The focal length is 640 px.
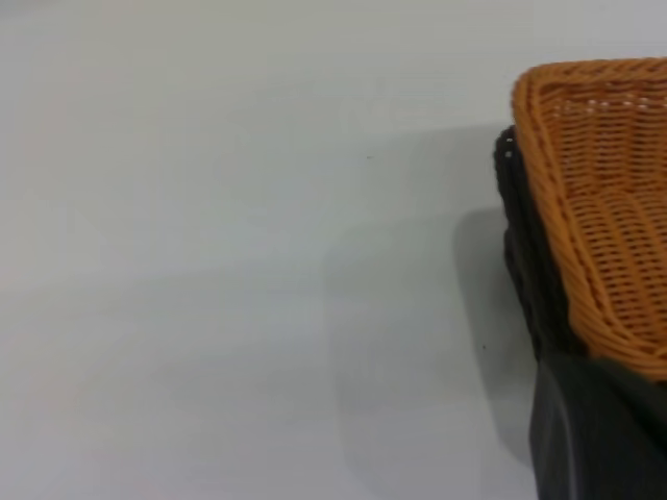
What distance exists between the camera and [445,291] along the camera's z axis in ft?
1.494

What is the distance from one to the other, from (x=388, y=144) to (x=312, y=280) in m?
0.143

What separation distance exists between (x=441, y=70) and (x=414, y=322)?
0.821 feet

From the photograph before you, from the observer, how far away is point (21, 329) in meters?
0.433

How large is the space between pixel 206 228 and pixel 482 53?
29.8 centimetres

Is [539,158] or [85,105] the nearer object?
[539,158]

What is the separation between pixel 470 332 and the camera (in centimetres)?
44.0

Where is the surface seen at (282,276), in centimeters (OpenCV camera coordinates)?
(-4.2, 1.4, 46.2)

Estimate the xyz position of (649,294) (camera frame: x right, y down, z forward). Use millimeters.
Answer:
(188, 23, 393)

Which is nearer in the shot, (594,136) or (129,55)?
(594,136)

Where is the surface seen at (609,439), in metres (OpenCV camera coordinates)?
(0.037, 0.025, 0.090)

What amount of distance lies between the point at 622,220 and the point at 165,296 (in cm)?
31.5

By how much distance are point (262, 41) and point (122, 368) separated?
33.3 centimetres

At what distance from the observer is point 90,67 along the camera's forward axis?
0.570 meters

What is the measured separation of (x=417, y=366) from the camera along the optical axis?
42.7 centimetres

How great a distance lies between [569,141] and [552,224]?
0.374 feet

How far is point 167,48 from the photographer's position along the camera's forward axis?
1.927 ft

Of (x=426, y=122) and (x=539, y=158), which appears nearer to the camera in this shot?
(x=539, y=158)

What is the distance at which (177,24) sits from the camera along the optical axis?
60.6 cm

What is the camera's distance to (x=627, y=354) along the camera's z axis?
0.288m

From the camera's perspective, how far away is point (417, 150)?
52.3cm
